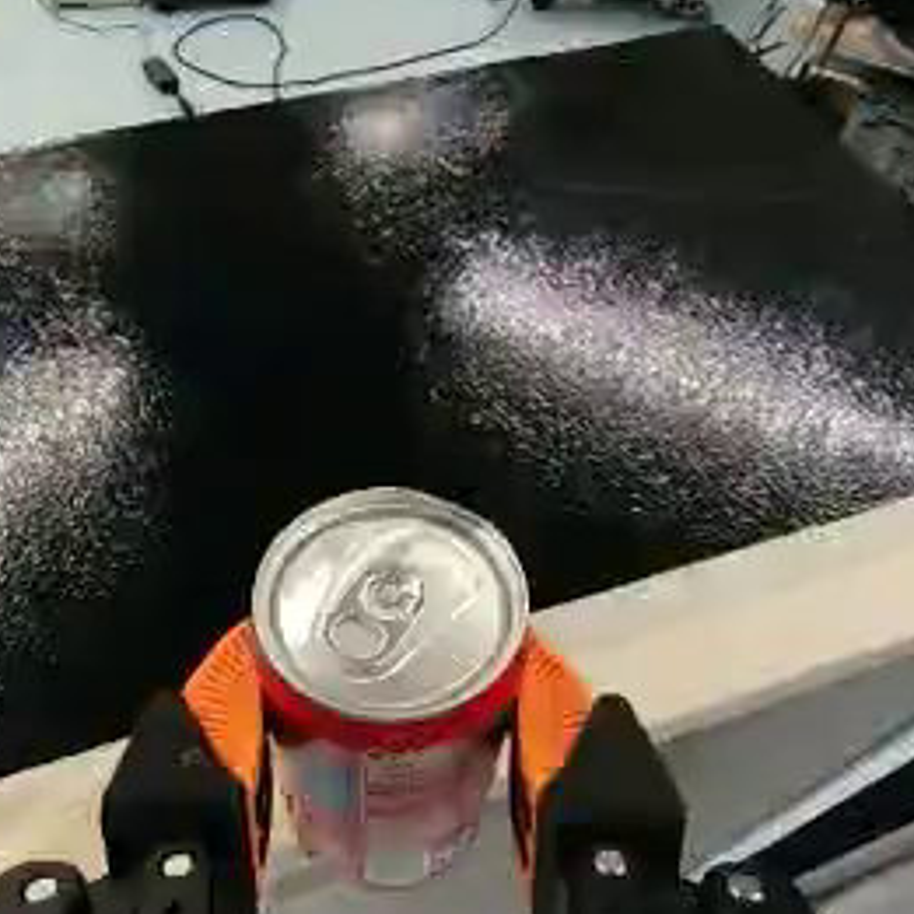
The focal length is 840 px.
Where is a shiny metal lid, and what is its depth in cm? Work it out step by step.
Position in the image: (386, 593)
Endpoints: (253, 604), (527, 604)
Span in the image = 527 − 253 = 274 px
Physical span ≈ 5.7 cm
Depth = focal length × physical span ÷ span in the image = 840 × 5.7 ÷ 274 = 17.5 cm
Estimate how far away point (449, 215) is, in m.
0.414
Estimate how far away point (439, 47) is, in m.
2.079
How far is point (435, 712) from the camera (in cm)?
16.2
